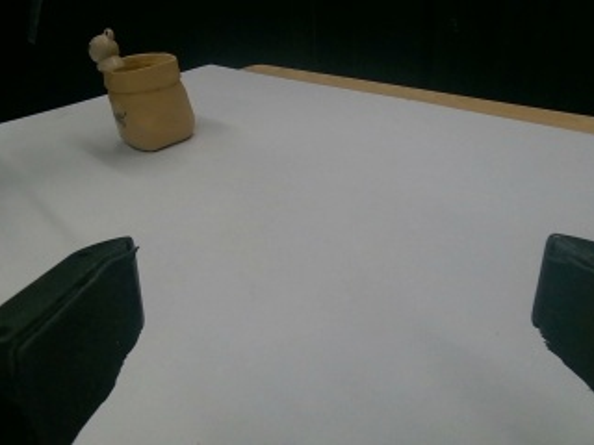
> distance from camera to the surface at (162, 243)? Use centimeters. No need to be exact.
26
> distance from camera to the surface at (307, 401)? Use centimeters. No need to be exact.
16
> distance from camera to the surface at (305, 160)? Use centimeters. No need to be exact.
35
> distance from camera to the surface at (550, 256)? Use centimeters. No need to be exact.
8
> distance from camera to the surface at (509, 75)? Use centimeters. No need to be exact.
155
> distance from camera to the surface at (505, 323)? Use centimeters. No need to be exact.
19
